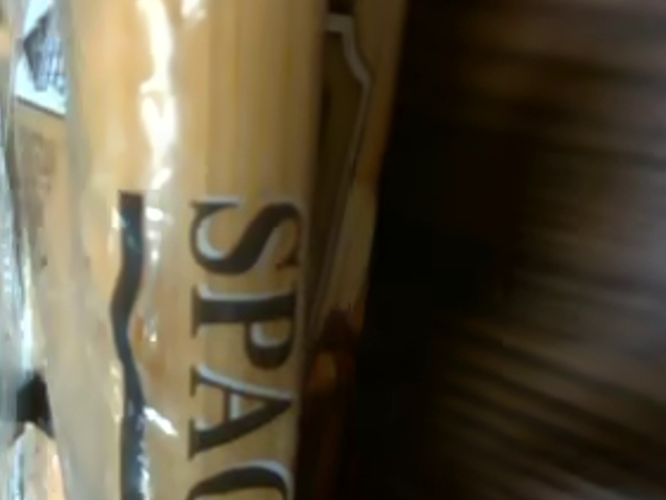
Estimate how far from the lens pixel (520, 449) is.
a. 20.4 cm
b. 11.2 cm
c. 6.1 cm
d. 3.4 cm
b
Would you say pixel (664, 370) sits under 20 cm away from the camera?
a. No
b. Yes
b
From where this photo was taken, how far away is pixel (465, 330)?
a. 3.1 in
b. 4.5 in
b
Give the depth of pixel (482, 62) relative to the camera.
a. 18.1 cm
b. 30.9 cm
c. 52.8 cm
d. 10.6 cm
d
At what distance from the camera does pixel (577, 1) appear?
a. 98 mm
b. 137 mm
a
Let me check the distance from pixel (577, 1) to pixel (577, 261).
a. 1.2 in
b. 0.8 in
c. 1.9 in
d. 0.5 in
a
